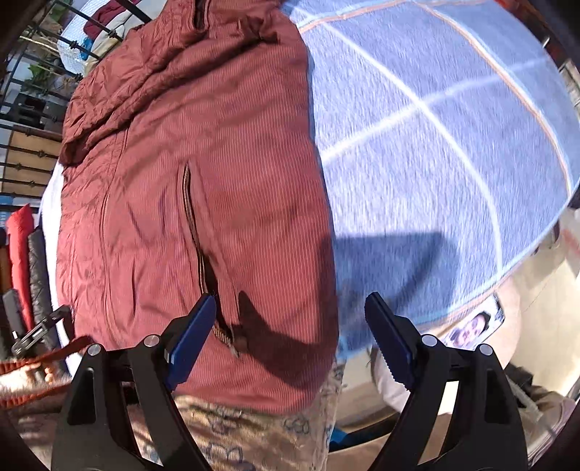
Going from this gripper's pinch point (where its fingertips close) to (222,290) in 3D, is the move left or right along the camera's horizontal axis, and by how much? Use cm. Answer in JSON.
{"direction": "left", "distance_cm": 4.9}

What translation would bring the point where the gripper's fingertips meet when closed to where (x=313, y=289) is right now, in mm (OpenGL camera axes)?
(13, 4, -4)

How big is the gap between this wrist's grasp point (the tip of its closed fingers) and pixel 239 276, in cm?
3.8

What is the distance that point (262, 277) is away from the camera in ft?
0.456

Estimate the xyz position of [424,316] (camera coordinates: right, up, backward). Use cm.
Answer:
(9.4, -5.6, -12.7)

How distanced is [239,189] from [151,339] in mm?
108

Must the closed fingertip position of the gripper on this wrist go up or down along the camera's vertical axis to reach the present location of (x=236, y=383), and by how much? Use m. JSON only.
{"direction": "down", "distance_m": 0.077}

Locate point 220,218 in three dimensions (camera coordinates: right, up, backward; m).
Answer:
(-0.048, 0.012, -0.148)

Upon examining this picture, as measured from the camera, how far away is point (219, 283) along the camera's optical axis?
0.148 m

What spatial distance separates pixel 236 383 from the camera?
14.0 centimetres

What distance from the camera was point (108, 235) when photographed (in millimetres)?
183

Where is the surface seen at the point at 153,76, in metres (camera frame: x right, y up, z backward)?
(-0.152, 0.178, -0.165)

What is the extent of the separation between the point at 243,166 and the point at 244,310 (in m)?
0.098

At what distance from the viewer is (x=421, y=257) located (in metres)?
0.129

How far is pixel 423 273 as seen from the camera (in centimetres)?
12.8

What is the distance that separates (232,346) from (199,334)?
0.209ft

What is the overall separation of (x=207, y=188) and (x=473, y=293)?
0.673ft

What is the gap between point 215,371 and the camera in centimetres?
14.2

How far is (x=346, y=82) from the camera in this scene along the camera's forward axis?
0.509ft

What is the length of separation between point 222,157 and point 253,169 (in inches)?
1.09

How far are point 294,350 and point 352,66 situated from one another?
0.238 m

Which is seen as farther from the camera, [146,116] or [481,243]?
[146,116]

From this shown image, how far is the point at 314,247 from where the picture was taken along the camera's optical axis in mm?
136
